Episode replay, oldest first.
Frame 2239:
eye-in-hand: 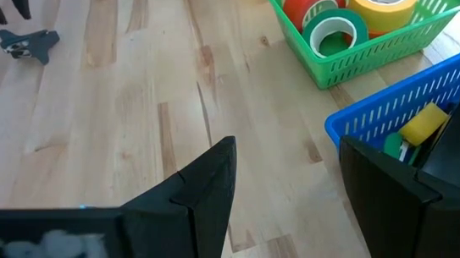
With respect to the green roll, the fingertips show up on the left side of the frame.
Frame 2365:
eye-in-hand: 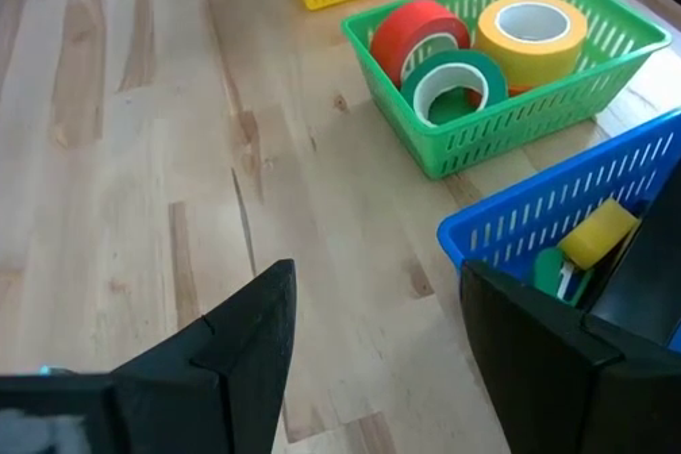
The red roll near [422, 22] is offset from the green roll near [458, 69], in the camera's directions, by 2.2 cm left, 2.6 cm up and 0.3 cm back.
